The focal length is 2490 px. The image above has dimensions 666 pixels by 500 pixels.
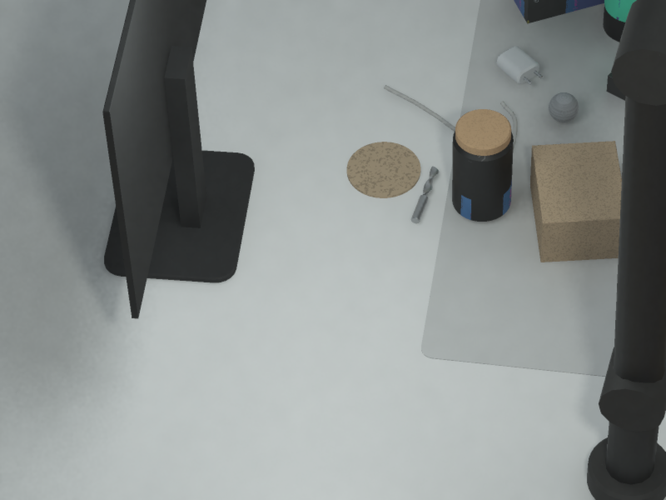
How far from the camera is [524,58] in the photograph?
10.997 feet

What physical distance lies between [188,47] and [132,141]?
24.4 centimetres

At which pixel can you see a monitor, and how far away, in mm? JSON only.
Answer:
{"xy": [147, 148], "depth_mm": 2917}

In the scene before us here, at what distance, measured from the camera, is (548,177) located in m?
3.139

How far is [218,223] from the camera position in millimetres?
3194

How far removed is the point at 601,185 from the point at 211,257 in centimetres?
50.1

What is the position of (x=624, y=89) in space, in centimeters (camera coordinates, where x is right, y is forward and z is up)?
(28.0, 238.9, 15.4)

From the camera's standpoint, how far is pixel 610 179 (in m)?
3.134

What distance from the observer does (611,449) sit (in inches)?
112.36

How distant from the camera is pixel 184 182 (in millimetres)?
3126

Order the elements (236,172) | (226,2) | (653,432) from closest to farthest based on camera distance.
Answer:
(653,432)
(236,172)
(226,2)

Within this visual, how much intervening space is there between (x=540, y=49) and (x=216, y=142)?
18.40 inches

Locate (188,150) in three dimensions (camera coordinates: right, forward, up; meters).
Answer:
(-0.179, 3.081, 0.123)

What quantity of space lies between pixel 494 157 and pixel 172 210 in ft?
1.400

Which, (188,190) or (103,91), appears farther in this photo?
(103,91)

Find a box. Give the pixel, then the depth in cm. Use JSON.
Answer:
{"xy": [576, 200], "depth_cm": 311.2}

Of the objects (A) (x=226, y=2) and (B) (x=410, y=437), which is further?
(A) (x=226, y=2)

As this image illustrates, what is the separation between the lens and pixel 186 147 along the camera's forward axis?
10.098 ft

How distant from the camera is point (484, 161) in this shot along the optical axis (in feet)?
10.175
